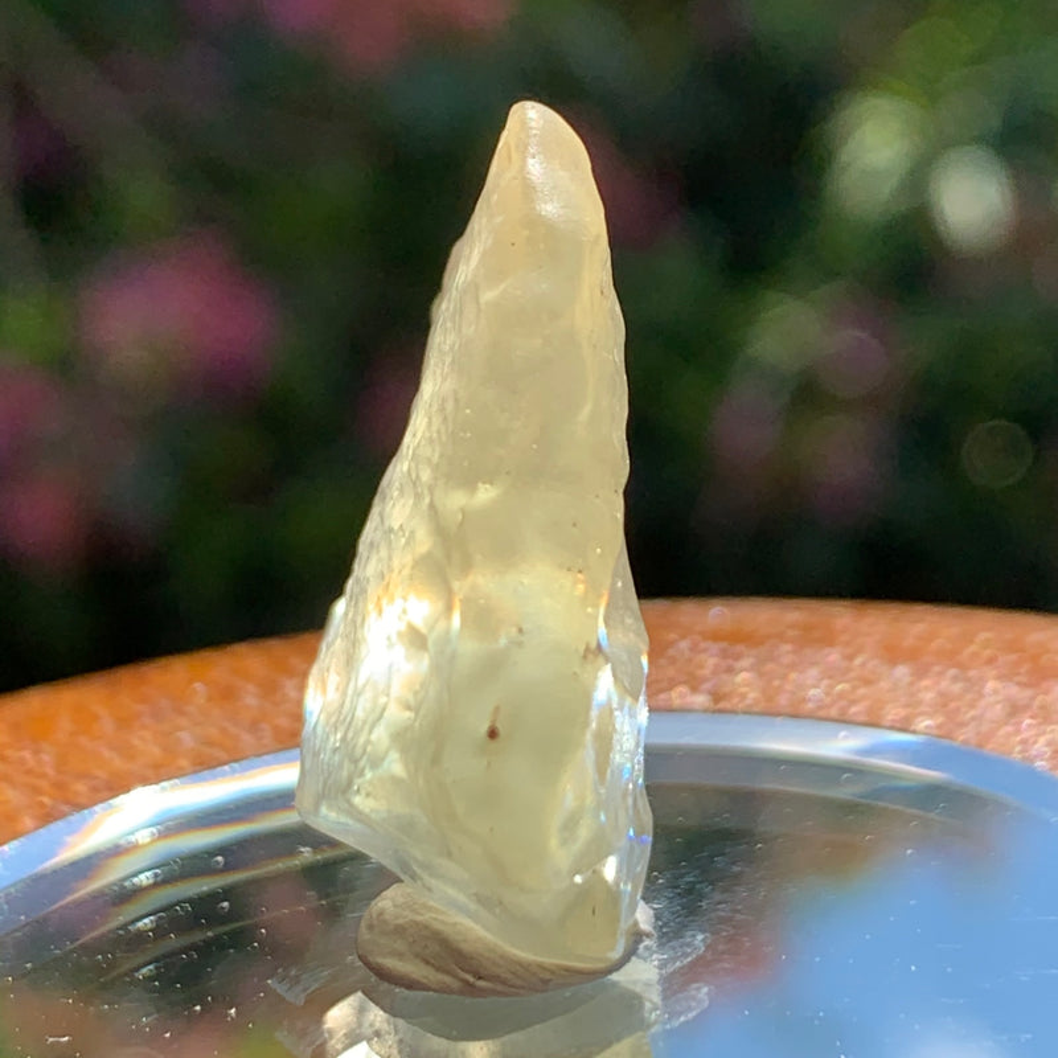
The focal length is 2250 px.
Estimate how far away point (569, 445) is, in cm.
8.1
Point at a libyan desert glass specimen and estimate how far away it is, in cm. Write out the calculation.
Location: (503, 593)
Opposite edges: (483, 930), (529, 103)
Span in pixels = sqrt((529 - 483)**2 + (930 - 103)**2) = 828 px
Physical span ~ 3.0 cm
Depth = focal length * physical span / span in pixels = 2250 * 3.0 / 828 = 8.2 cm
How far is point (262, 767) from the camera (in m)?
0.11
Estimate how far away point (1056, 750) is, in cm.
11.6
